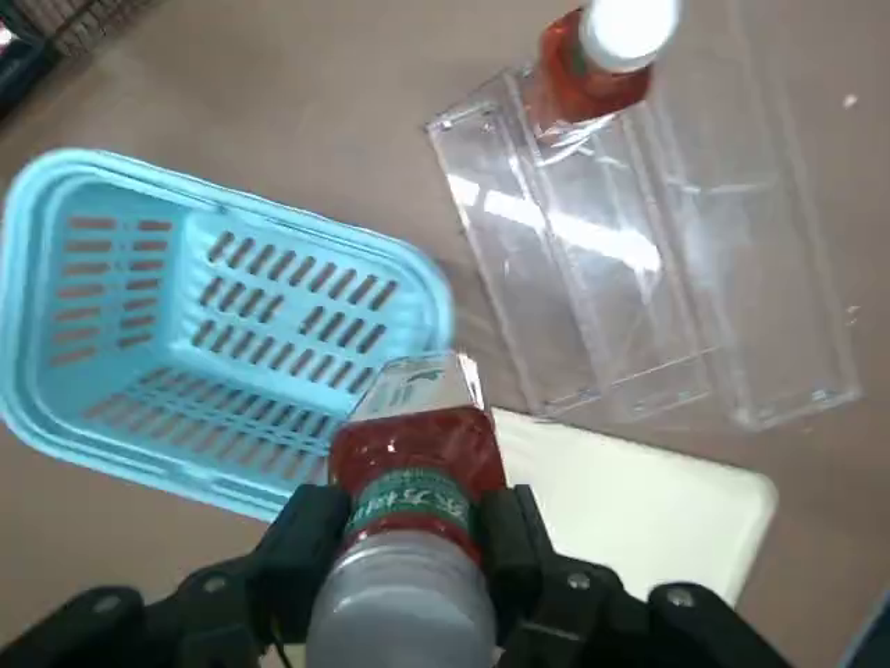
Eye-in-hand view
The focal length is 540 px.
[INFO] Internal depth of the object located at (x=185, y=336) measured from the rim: 17.7 centimeters
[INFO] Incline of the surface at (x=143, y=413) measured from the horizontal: 85 degrees
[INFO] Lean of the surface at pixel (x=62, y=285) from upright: 5 degrees
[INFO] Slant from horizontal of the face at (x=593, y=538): 0 degrees
